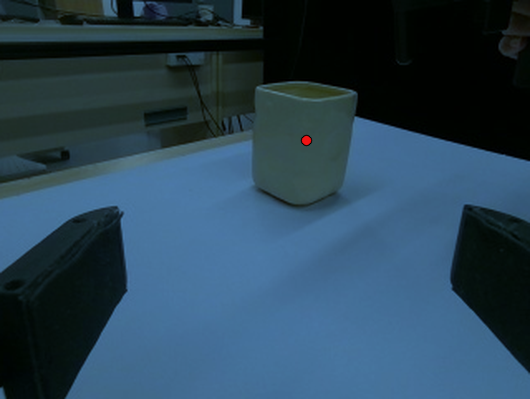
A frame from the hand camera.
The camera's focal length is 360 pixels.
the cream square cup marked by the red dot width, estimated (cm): 10.0
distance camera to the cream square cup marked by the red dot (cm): 33.1
